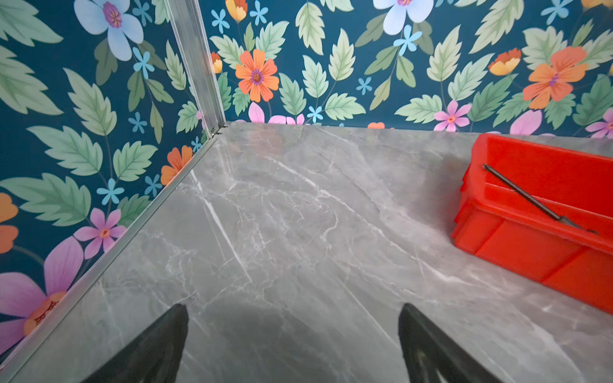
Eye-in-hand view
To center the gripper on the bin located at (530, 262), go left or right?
Right

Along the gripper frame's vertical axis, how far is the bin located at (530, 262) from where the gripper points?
1.6 inches down

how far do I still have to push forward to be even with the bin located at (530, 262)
2.8 inches

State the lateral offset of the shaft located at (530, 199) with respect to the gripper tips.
8.3 inches right

